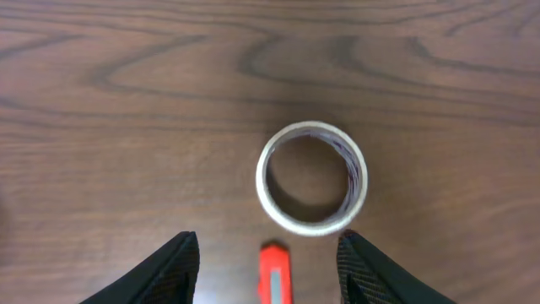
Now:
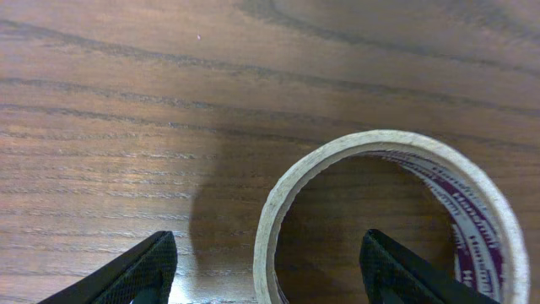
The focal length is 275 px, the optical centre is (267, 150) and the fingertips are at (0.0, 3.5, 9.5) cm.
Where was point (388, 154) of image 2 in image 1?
[310, 134]
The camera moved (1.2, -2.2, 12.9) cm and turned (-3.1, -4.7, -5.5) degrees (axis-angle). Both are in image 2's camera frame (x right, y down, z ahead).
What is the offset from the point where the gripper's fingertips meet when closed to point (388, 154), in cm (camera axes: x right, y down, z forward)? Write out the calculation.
In image 1: (310, 134)
Lens distortion: small
Corrected for the turn = (310, 134) rotated by (3.1, 4.7, 5.5) degrees = (336, 124)
Shift in x = 336 - 388 = -52 px
Pixels from centre = 336 - 267 = 69 px
Depth = (focal length * move right - pixels from centre * move ahead) / shift = (275 * 1.2 - 69 * 12.9) / (-52) = (330 - 890.1) / (-52) = -560.1 / (-52) = 10.8 cm
Right of the camera = (x - centre x) * depth / focal length = (388 - 267) * 10.8 / 275 = 4.8 cm
Down from the camera = (y - centre y) * depth / focal length = (154 - 150) * 10.8 / 275 = 0.2 cm
From the fingertips = (right, down, depth) - fingertips = (4.8, 0.2, 10.8) - (0.0, 3.5, 9.5) = (4.8, -3.3, 1.3) cm
Between the fingers? no
